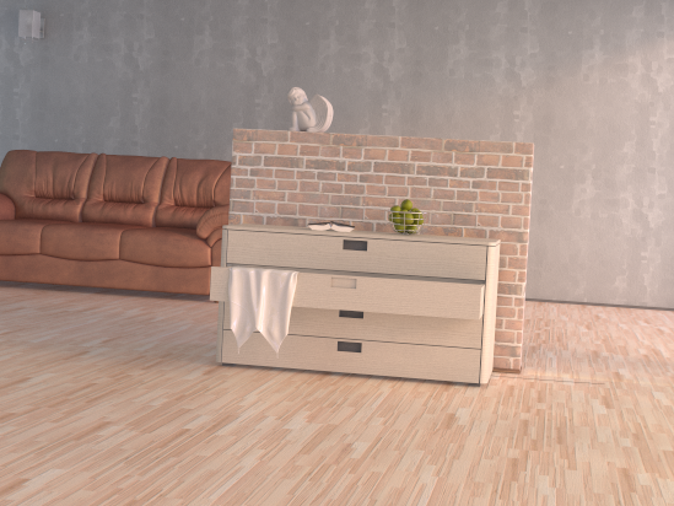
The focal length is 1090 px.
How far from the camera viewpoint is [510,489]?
9.80 ft

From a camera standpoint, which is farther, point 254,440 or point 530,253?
point 530,253

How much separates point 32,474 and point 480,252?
2190 mm

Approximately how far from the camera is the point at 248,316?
4494mm

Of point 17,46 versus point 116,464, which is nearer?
point 116,464

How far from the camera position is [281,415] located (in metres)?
3.81

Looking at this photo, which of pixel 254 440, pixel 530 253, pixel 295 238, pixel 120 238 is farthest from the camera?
pixel 530 253

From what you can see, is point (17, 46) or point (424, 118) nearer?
point (424, 118)

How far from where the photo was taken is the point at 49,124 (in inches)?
365

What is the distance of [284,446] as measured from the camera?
3370 mm

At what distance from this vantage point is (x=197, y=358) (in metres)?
4.97

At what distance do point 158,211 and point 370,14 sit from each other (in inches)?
93.0

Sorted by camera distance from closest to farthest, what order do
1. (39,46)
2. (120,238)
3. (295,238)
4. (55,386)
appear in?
(55,386)
(295,238)
(120,238)
(39,46)

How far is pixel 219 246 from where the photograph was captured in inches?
284

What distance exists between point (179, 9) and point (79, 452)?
6384 mm

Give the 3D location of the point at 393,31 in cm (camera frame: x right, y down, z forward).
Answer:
(45, -177, 866)

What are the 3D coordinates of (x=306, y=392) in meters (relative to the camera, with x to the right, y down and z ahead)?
(-0.12, 0.54, 4.27)

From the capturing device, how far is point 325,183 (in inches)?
201

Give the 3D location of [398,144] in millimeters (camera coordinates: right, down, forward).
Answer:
(285, -503, 5022)

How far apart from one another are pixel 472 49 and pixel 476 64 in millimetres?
124

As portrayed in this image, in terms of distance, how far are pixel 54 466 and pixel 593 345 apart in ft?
12.3

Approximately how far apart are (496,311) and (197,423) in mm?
1807

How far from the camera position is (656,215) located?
27.3 feet
